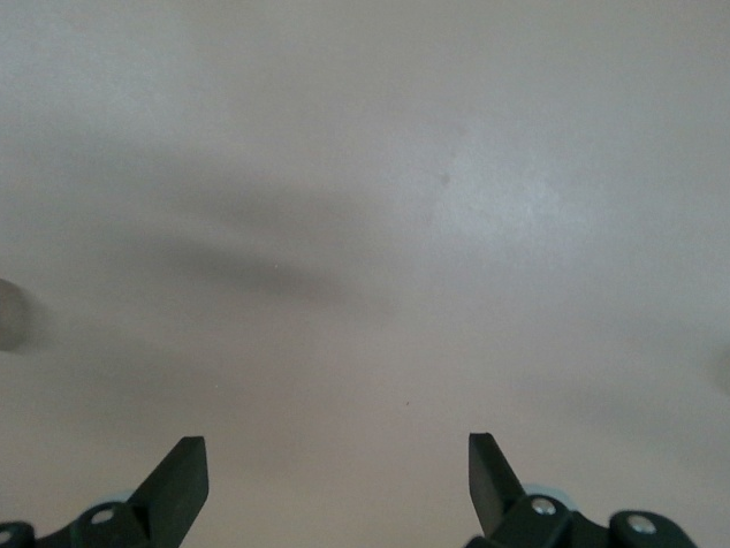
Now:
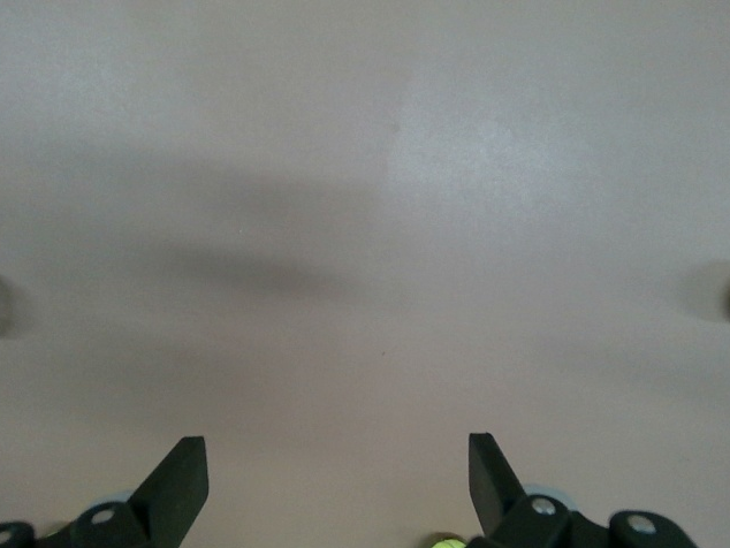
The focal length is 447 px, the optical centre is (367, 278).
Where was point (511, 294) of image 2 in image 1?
[543, 354]
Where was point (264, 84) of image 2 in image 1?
[318, 123]
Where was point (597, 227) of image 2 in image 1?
[634, 295]
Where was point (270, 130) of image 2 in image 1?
[318, 169]
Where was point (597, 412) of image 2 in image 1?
[617, 481]
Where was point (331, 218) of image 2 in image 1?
[369, 262]
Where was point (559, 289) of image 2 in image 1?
[591, 354]
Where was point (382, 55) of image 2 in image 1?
[440, 107]
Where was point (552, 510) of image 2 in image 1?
on the gripper
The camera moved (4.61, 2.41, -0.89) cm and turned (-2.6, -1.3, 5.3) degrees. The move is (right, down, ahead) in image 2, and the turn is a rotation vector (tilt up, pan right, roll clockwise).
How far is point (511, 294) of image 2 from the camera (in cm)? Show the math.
Same point in image 1: (543, 354)
Lens distortion: small
With the camera's turn undone = (543, 354) rotated by (2.6, 1.3, -5.3) degrees = (559, 317)
Shift in x = 559 - 511 = 48 px
Pixels from centre = 559 - 367 = 192 px
Depth = (focal length * move right - pixels from centre * move ahead) / shift = (447 * 4.61 - 192 * (-0.89)) / 48 = (2060.67 - (-170.88)) / 48 = 2231.55 / 48 = 46.5 cm
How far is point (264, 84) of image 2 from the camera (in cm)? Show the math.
Same point in image 1: (318, 123)
Lens distortion: small
With the camera's turn undone = (318, 123) rotated by (2.6, 1.3, -5.3) degrees = (312, 105)
Shift in x = 312 - 264 = 48 px
Pixels from centre = 312 - 367 = -55 px
Depth = (focal length * move right - pixels from centre * move ahead) / shift = (447 * 4.61 - (-55) * (-0.89)) / 48 = (2060.67 - 48.95) / 48 = 2011.72 / 48 = 41.9 cm
